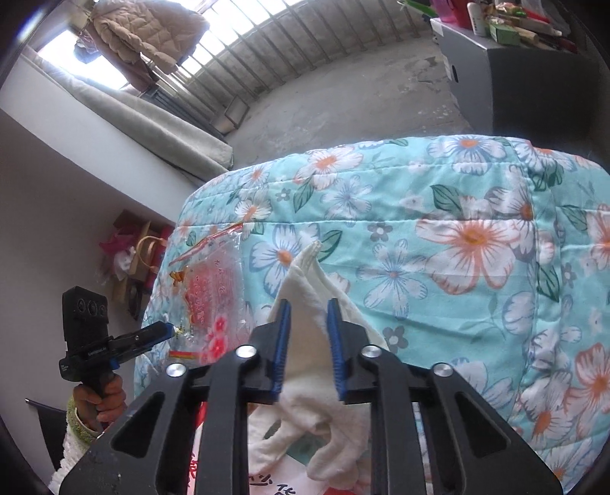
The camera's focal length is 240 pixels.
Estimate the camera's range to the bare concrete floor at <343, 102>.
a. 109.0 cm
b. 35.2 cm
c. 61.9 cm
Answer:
a
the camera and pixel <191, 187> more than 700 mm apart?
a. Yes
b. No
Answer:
a
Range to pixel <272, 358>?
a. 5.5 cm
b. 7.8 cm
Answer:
b
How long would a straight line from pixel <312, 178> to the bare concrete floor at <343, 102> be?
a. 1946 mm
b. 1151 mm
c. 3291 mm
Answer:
b
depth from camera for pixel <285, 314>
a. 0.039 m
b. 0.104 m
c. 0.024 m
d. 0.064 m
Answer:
b
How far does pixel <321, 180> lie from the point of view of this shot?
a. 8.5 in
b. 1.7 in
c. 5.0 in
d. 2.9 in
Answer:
a
